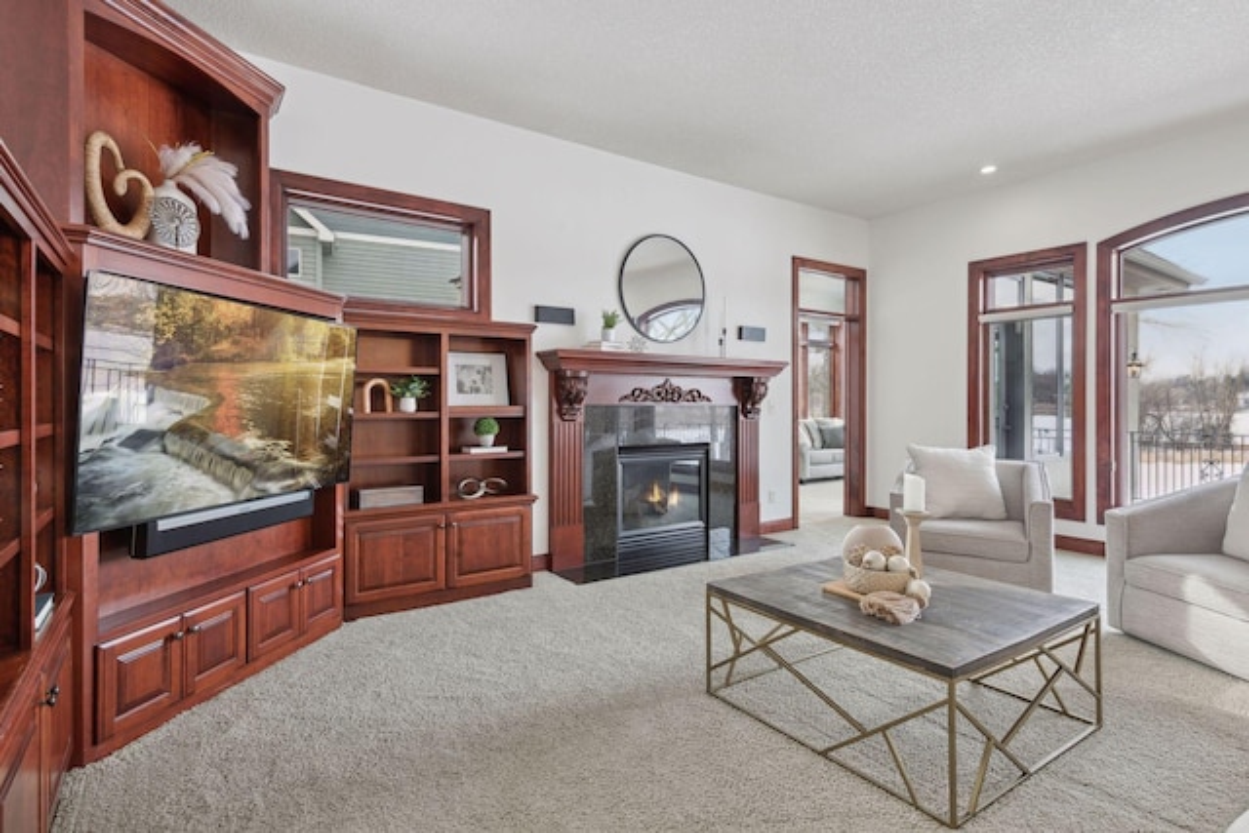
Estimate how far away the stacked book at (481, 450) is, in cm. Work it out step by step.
Opposite edges: (459, 450), (509, 449)
Real size: about 30.3 cm
Size in the image = sqrt((509 - 459)^2 + (450 - 449)^2) = 50 px
Focal length: about 670 px
Distance = focal length * real size / size in the image = 670 * 30.3 / 50 = 406.0 cm
